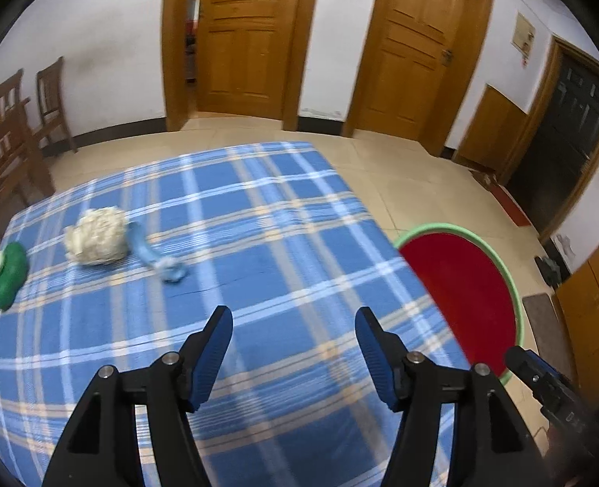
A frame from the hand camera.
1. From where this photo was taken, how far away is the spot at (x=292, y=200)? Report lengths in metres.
Roughly 0.260 metres.
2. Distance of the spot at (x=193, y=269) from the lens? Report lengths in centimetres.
18.8 centimetres from the camera.
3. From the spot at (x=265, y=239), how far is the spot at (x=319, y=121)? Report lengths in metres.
Roughly 1.636 metres.
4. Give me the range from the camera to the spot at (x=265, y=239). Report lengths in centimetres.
I'd estimate 21.9 centimetres.
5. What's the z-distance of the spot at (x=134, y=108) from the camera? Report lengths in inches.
Depth: 50.0 inches.
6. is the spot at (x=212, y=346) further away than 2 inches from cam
Yes
